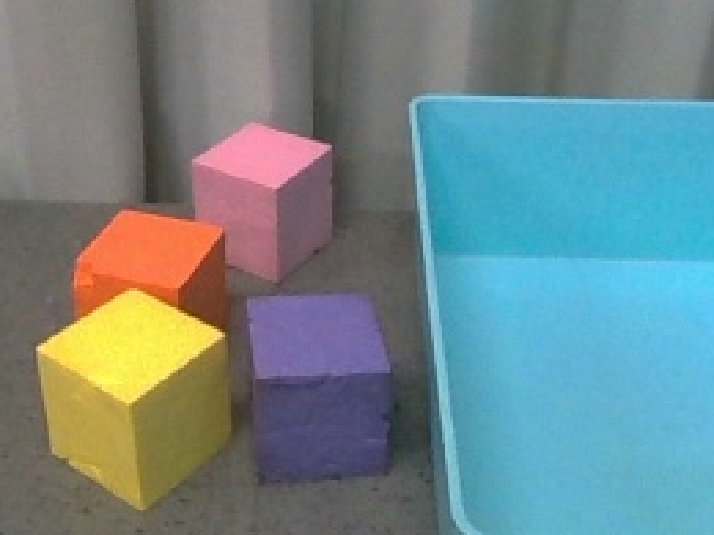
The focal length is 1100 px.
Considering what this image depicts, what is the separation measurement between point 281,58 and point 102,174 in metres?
0.140

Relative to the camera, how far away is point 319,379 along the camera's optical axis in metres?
0.462

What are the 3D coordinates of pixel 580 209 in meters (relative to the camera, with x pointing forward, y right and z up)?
(0.645, 0.129, 0.034)

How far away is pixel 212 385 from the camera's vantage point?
1.586 feet

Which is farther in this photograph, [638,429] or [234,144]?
[234,144]

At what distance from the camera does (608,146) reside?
0.627 meters

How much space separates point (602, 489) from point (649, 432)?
49mm

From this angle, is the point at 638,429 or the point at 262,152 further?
the point at 262,152

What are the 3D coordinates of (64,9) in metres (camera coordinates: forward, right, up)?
(0.626, -0.172, 0.152)

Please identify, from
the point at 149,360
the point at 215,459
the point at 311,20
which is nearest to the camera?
the point at 149,360

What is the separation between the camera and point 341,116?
28.56 inches

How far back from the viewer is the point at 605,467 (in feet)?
1.666

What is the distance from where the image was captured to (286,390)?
1.522ft

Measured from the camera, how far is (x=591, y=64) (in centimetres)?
71.1

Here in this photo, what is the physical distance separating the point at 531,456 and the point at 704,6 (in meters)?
0.302

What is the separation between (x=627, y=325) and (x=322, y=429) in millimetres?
206

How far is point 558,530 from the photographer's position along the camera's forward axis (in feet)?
1.557

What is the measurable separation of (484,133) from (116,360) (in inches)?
10.39

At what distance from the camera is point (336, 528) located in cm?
47.1

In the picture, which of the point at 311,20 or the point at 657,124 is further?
the point at 311,20

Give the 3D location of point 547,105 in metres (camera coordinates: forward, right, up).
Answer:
(0.616, 0.106, 0.091)

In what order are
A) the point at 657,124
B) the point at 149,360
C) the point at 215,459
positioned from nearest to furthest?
the point at 149,360
the point at 215,459
the point at 657,124

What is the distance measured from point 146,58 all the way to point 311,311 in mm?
265
